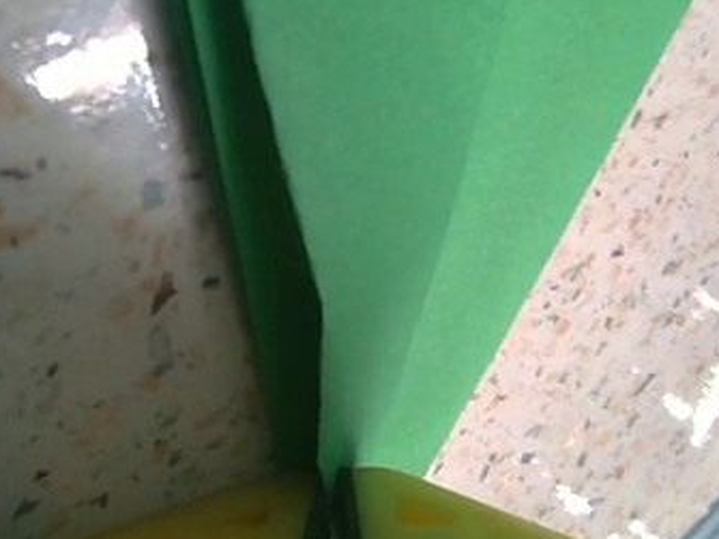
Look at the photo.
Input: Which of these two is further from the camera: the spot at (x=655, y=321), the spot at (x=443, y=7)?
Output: The spot at (x=655, y=321).
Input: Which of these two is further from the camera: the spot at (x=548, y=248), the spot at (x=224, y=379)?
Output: The spot at (x=548, y=248).
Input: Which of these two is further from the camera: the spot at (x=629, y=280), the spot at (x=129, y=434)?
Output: The spot at (x=629, y=280).
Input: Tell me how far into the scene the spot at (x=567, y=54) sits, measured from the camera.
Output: 3.3 inches.
